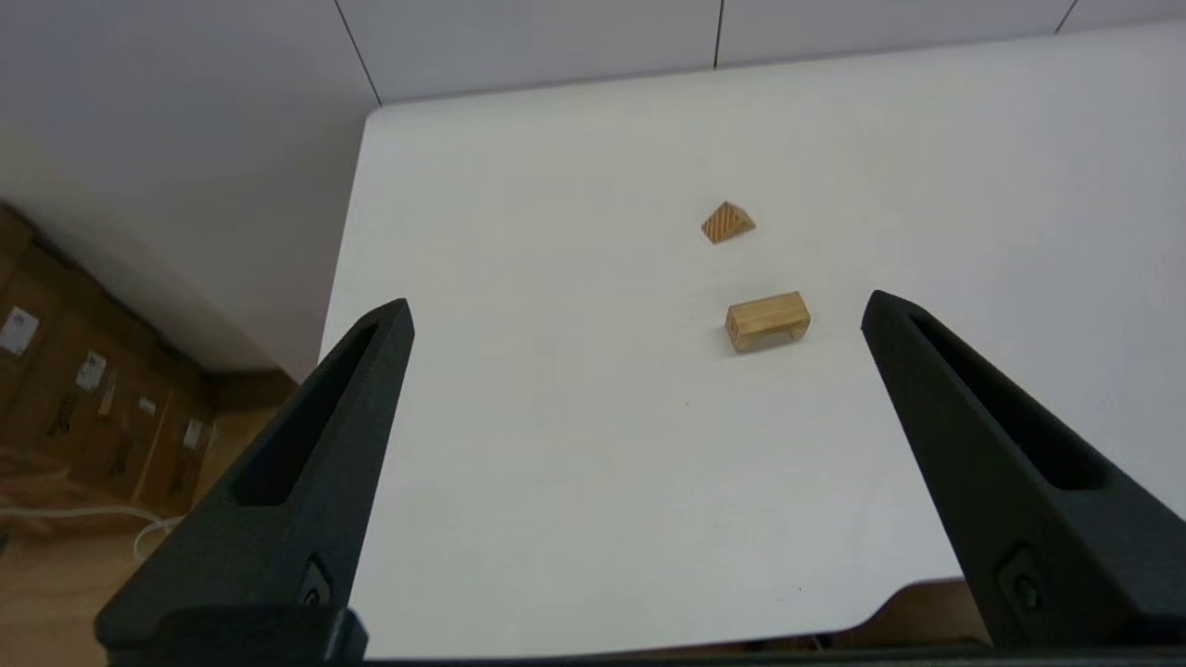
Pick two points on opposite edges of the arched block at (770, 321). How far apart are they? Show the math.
Actual span ≈ 6.5 cm
Edge pixels: (728, 330), (808, 313)
Span in pixels = √((808 - 728)² + (330 - 313)²) = 82 px
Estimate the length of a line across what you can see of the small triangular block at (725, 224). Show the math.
Actual span ≈ 4.3 cm
Edge pixels: (708, 239), (743, 210)
Span in pixels = √((743 - 708)² + (239 - 210)²) = 45 px
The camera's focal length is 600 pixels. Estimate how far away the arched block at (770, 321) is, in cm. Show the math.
Distance from the camera = focal length · actual span / span in pixels = 600 · 6.5 / 82 = 47.6 cm
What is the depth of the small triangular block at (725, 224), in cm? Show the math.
Distance from the camera = focal length · actual span / span in pixels = 600 · 4.3 / 45 = 57.3 cm
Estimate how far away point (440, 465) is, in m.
0.465
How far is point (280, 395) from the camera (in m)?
1.352
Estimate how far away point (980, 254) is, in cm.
53.9
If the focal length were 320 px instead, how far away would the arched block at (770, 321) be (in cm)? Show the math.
Distance from the camera = focal length · actual span / span in pixels = 320 · 6.5 / 82 = 25.4 cm
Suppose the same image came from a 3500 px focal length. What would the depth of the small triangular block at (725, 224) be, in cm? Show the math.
Distance from the camera = focal length · actual span / span in pixels = 3500 · 4.3 / 45 = 334.4 cm
